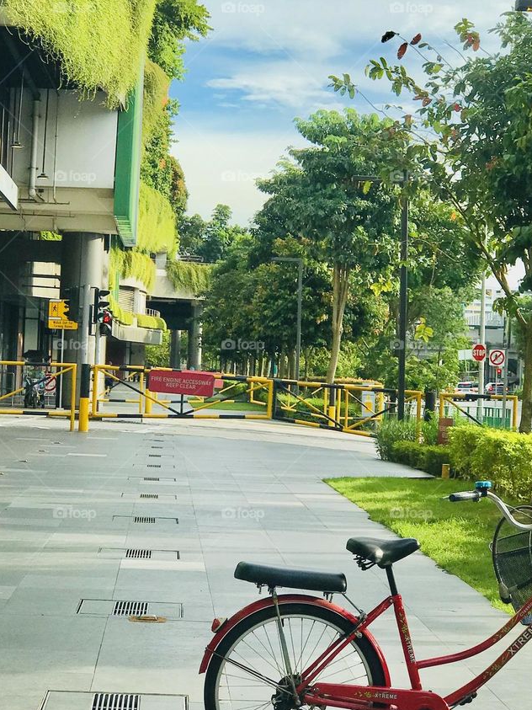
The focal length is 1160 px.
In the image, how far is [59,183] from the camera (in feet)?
99.3

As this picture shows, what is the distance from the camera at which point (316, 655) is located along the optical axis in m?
4.52

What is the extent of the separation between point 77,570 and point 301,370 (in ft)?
155

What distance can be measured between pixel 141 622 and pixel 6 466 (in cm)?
948

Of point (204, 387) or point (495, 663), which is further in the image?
point (204, 387)

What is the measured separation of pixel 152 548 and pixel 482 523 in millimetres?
3981

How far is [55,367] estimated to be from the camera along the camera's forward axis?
35491 millimetres

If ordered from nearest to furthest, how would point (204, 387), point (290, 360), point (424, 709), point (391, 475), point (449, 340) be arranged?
point (424, 709), point (391, 475), point (204, 387), point (449, 340), point (290, 360)

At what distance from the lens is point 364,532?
37.3 feet

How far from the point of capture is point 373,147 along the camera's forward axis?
16.8 m

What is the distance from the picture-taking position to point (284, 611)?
4483 millimetres

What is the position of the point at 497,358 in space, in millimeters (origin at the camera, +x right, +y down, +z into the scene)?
(6957, 90, 35309)

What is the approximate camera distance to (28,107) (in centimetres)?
3055

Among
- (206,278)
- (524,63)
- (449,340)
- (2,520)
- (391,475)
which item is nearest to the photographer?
(2,520)

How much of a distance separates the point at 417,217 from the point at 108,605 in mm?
29089

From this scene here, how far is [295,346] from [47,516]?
129ft

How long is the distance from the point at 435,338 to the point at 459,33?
97.0 feet

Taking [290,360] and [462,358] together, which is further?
[462,358]

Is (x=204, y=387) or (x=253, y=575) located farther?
(x=204, y=387)

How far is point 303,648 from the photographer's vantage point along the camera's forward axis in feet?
14.8

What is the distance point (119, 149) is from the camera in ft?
99.4

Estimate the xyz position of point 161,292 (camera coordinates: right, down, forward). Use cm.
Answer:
(-607, -361, 6705)

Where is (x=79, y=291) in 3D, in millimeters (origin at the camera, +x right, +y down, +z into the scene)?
(-5698, -1928, 35274)
